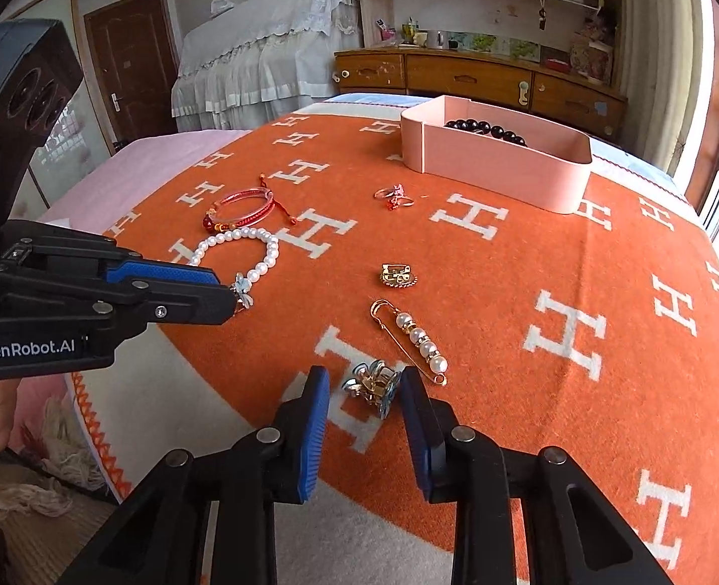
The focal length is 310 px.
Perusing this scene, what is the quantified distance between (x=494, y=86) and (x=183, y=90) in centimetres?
204.7

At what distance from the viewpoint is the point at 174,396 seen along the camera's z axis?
0.13 meters

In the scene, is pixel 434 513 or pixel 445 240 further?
pixel 445 240

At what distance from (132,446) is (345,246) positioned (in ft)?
0.56

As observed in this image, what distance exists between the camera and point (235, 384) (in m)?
0.13

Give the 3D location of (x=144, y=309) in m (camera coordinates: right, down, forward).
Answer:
(-0.078, 0.005, 0.092)

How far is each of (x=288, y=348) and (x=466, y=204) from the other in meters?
0.16

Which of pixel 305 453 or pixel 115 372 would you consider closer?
pixel 305 453

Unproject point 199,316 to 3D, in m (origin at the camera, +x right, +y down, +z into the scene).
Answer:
(-0.071, 0.010, 0.123)

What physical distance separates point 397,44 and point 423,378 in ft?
5.28

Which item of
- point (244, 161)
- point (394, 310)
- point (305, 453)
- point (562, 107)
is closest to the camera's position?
point (305, 453)

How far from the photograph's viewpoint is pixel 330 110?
44.9 cm

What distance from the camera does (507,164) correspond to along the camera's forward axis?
0.664 ft

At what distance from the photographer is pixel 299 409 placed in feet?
0.29

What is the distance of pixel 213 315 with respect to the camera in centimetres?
12.9

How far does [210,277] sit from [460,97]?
3.848 feet

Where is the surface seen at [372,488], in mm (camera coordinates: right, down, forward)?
(5, 73, 98)

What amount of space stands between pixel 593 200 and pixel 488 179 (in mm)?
114

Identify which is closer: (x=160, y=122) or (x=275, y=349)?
(x=275, y=349)

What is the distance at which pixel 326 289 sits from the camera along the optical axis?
16.9 cm

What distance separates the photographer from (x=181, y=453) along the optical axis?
6.5cm

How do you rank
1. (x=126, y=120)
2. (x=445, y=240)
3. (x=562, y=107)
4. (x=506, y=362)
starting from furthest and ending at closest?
(x=126, y=120) → (x=562, y=107) → (x=445, y=240) → (x=506, y=362)

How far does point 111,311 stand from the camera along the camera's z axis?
7.0 centimetres
